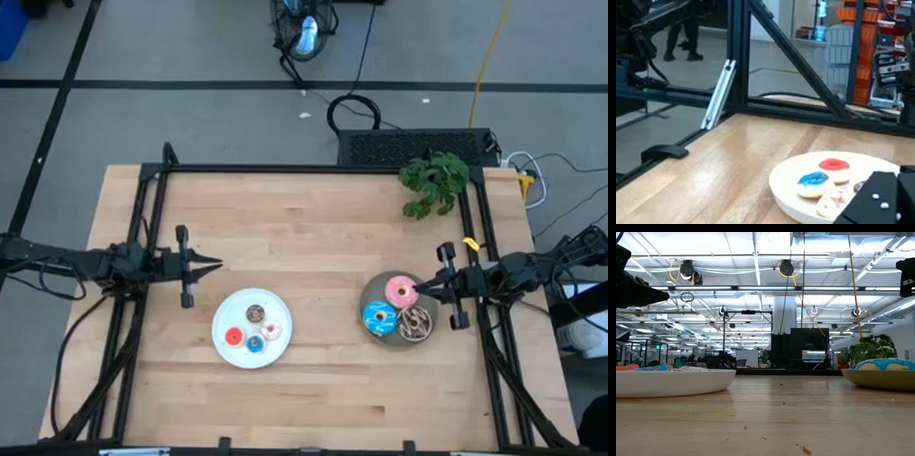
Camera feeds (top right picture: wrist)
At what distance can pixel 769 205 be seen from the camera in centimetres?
47.5

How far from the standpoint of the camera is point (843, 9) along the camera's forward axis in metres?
2.289

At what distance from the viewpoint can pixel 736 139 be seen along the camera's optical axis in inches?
26.78

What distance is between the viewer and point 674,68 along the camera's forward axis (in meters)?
3.766

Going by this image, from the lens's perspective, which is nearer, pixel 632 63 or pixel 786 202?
pixel 786 202

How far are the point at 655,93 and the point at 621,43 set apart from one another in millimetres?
115

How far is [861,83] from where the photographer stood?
224.8 cm

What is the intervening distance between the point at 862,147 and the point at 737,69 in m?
0.289

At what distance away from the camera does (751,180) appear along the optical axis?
0.537 m

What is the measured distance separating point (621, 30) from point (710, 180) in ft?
1.249

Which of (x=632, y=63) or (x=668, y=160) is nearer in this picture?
(x=668, y=160)

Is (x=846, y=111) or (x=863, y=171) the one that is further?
(x=846, y=111)

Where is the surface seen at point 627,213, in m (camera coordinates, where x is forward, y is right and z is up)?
(0.460, -0.143, -0.109)

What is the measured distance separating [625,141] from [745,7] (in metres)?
1.994

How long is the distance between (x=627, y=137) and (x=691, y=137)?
6.665 feet

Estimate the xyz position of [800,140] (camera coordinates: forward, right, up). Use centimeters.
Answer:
(68.0, 6.4, -4.9)

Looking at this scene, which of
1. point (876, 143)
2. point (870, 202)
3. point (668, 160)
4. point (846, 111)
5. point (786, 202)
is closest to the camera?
point (870, 202)

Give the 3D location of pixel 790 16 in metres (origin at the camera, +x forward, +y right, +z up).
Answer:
(4.621, 0.306, 1.122)

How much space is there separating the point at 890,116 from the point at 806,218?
16.24 inches

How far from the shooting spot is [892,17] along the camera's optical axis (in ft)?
6.458

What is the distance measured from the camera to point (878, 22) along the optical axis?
2.024 m

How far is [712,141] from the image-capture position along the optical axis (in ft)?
2.187

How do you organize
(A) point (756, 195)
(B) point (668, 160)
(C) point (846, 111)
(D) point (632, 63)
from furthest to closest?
(D) point (632, 63), (C) point (846, 111), (B) point (668, 160), (A) point (756, 195)
